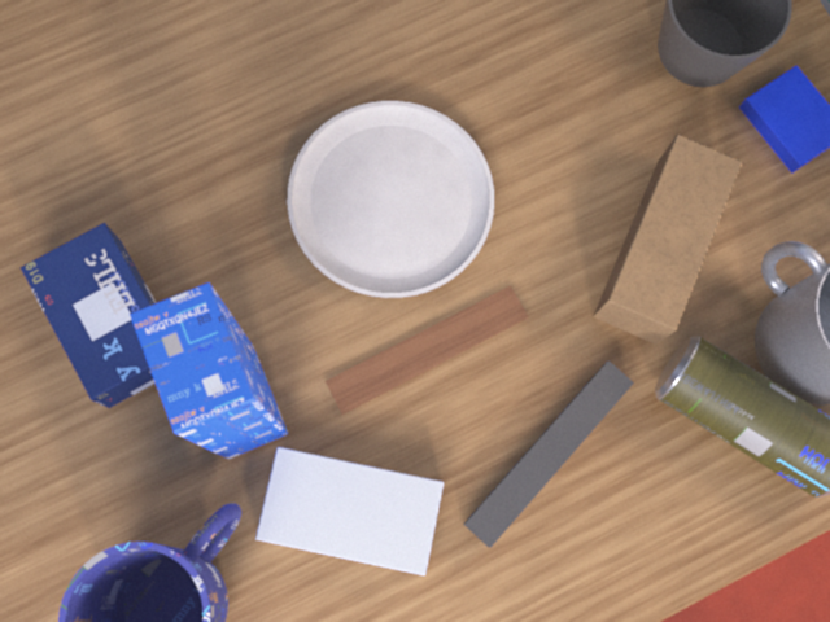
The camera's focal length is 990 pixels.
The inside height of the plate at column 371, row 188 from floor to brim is 0.8 cm.
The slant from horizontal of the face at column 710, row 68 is 81°.
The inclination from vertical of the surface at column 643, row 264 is 90°.
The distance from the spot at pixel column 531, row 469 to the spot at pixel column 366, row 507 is 11.7 cm.
